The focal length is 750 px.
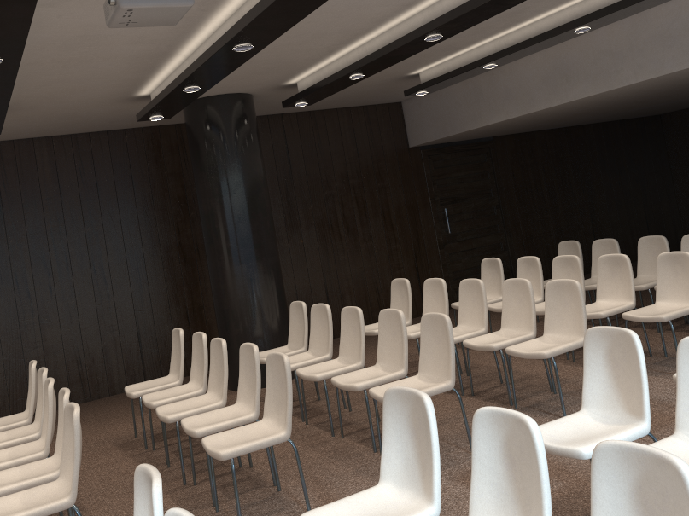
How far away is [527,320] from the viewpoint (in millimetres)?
6273

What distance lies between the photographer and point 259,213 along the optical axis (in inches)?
318

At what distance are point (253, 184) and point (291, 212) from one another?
2.12m

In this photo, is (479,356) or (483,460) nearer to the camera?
(483,460)

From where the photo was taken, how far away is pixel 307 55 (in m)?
6.65

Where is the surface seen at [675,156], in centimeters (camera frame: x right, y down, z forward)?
(594, -182, 1337)

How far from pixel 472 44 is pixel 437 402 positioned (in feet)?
11.7

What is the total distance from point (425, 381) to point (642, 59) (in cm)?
408

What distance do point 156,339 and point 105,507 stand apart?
164 inches

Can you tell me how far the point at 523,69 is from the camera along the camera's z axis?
859cm

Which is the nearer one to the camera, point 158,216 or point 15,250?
point 15,250

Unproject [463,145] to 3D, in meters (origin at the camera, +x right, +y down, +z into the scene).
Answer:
(1.83, -1.74, 11.45)

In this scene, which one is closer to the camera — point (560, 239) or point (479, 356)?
point (479, 356)

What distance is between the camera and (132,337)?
917 cm

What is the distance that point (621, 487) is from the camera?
91.2 inches

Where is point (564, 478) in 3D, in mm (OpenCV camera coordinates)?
(1243, 1235, 4424)

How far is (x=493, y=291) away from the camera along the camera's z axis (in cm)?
853

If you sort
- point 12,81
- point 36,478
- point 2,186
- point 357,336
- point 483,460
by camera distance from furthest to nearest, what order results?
1. point 2,186
2. point 357,336
3. point 12,81
4. point 36,478
5. point 483,460

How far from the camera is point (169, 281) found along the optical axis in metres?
9.38

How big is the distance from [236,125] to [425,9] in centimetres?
294

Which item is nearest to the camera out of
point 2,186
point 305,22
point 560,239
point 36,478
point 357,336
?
point 36,478

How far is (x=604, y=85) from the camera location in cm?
760

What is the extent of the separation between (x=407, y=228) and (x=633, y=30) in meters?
4.63
